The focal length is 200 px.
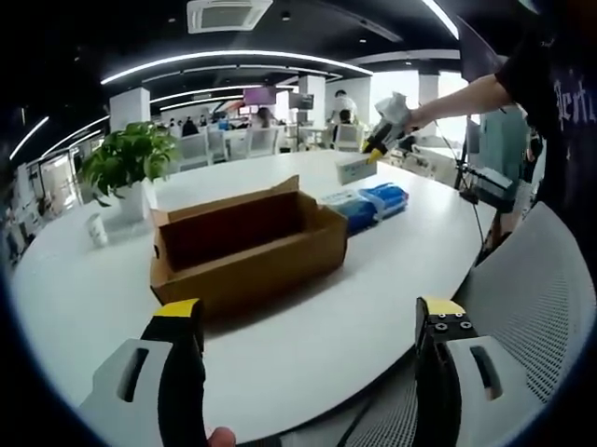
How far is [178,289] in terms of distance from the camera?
0.180m

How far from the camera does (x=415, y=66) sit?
338.7 cm

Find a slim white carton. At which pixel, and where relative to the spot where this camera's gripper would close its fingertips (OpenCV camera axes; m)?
(353, 169), offset (0.122, -0.171, 0.370)

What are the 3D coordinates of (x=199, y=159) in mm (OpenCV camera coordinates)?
(-1387, -716, 2197)

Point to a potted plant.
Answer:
[127, 168]

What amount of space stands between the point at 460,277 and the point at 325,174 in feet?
2.125

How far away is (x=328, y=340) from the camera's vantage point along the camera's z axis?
0.210 m

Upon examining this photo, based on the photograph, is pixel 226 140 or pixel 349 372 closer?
pixel 349 372

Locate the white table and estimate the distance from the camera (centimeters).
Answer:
(354,317), 24.0 centimeters

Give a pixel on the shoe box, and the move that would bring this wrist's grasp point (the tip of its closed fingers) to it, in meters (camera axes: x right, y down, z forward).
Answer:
[244,245], offset (-0.121, 0.009, 0.251)

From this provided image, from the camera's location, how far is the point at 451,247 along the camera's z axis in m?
0.363

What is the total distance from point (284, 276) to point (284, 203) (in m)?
0.173

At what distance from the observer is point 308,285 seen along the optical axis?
296 millimetres

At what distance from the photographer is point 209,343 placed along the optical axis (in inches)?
7.59

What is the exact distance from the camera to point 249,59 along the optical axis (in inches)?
151.00

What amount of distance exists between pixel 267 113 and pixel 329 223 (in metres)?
2.365

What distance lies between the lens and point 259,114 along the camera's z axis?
7.267 ft

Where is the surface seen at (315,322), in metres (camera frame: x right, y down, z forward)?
(0.012, 0.143, 0.235)

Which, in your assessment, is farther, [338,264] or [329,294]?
[338,264]

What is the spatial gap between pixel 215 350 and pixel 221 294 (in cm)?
7.8
